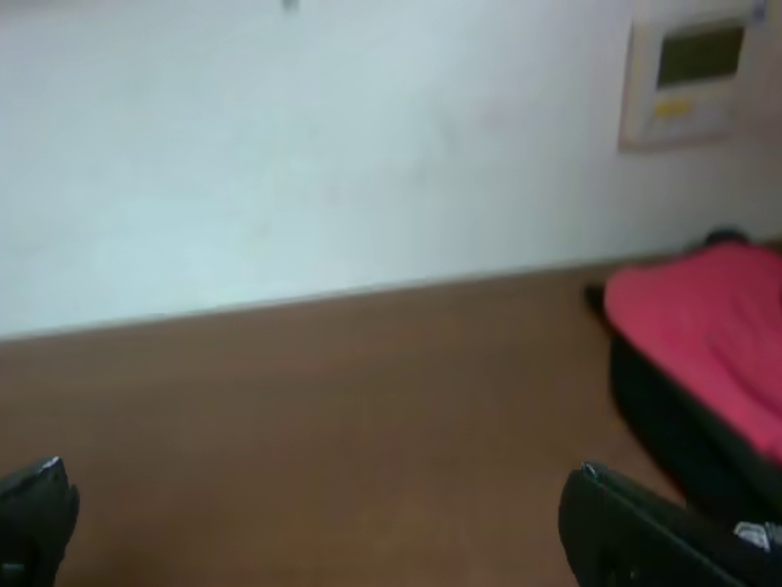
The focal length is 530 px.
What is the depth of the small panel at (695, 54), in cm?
52.4
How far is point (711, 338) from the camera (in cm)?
44.9
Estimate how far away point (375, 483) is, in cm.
38.9
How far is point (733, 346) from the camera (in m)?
0.429
